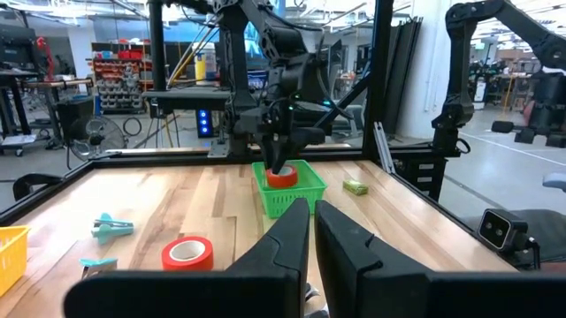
Operator: In the camera view, which horizontal direction from the teal staple remover @ (110,228) is the gripper in?
Robot: right
Operator: If the teal staple remover @ (110,228) were picked up and set down at the small green box @ (278,198), which way would it have moved across the image: left or right?
Robot: right
Operator: Should the gripper go down or up in the frame to narrow its gap to the teal staple remover @ (110,228)?
Robot: down
